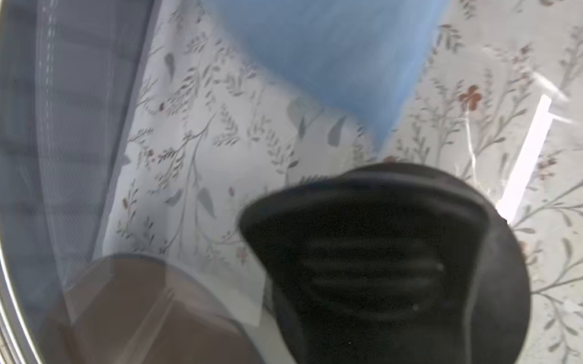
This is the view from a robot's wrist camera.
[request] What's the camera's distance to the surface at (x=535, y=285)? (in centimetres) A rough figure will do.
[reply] 19 centimetres
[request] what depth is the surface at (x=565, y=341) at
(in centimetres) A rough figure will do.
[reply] 18 centimetres
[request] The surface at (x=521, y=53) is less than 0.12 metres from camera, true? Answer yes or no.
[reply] No
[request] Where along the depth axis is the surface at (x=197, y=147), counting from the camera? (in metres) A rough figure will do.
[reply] 0.38 metres
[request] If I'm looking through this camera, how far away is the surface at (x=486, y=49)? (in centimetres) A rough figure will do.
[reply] 22 centimetres
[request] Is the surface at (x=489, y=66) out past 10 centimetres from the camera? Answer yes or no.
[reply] Yes
